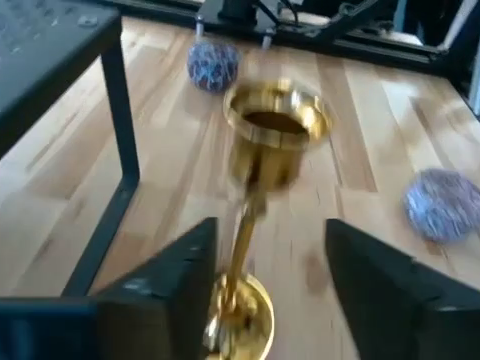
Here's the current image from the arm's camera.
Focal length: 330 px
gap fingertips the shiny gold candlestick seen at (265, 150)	33 millimeters
